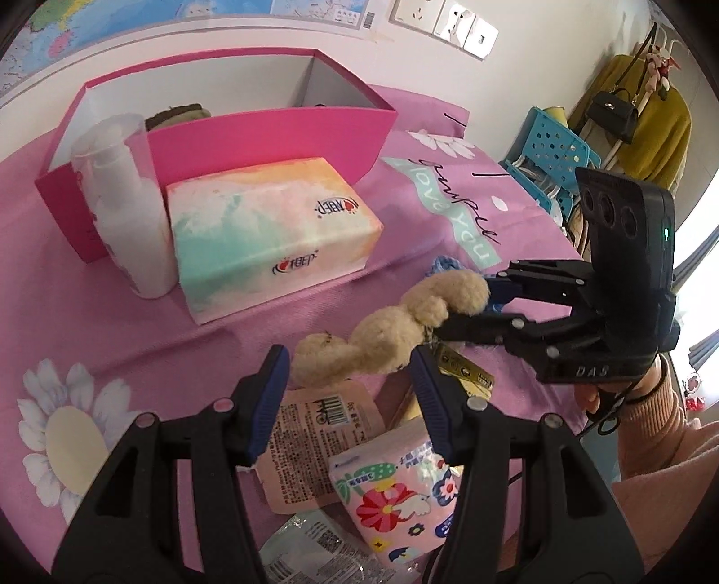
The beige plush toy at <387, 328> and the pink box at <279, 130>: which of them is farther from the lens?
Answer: That's the pink box.
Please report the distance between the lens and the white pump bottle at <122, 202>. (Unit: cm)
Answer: That's 9.8 centimetres.
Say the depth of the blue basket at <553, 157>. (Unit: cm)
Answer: Roughly 58.2 centimetres.
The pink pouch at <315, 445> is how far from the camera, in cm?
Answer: 12.4 centimetres, roughly.
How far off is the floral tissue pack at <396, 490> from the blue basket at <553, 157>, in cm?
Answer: Roughly 88.6 centimetres.
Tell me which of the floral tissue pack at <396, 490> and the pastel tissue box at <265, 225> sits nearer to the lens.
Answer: The closer one is the floral tissue pack.
